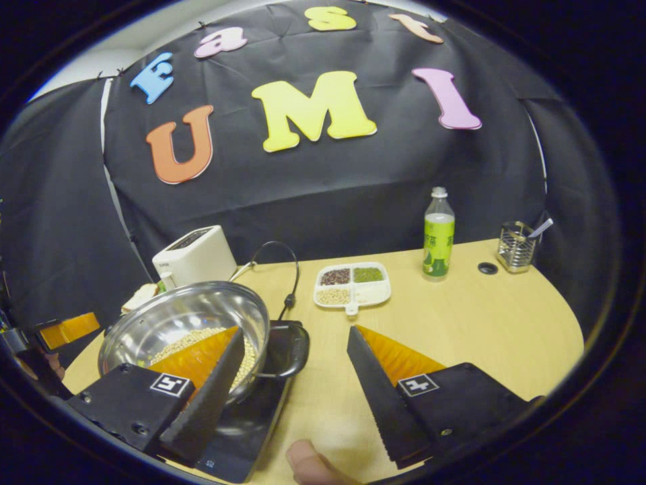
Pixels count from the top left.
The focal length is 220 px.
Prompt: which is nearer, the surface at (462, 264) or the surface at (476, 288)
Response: The surface at (476, 288) sits closer.

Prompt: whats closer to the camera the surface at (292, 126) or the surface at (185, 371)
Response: That would be the surface at (185, 371).

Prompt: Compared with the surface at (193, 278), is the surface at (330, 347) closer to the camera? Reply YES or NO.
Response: YES.

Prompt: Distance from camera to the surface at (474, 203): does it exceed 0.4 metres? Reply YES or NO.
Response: YES.

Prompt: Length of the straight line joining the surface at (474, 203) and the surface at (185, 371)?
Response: About 0.844 metres.

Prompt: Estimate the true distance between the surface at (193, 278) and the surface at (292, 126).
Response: ~0.578 metres

